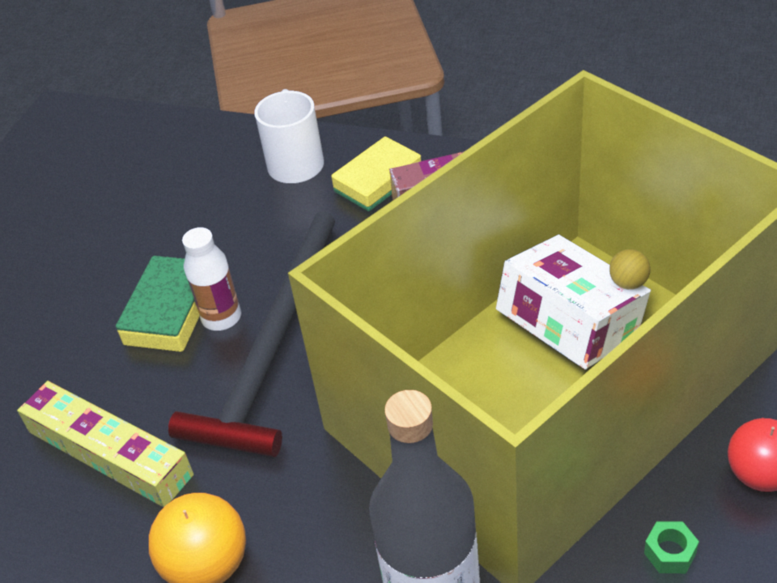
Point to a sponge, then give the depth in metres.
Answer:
[372, 173], 1.291 metres

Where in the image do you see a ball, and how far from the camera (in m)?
[630, 269], 1.041 m

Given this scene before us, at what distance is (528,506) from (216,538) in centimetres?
26.9

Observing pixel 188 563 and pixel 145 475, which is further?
pixel 145 475

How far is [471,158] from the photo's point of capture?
99.7 cm

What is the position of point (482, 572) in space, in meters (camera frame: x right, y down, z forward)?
(0.083, 0.246, 0.942)

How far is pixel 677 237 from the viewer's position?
1089 mm

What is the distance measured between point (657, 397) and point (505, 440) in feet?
0.67

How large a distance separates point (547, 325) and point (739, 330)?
7.39 inches

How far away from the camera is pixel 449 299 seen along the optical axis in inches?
43.06

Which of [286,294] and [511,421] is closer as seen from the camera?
[511,421]

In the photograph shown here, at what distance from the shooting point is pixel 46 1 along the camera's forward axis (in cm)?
334.8

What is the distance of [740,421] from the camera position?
40.37 inches

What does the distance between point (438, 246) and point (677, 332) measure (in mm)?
258

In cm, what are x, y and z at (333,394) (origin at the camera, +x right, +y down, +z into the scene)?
(-5.0, 9.5, 99.1)

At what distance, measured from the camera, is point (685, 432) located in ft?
3.33

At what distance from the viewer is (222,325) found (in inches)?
46.03

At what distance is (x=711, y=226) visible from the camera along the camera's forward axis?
1042mm

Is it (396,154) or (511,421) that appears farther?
(396,154)
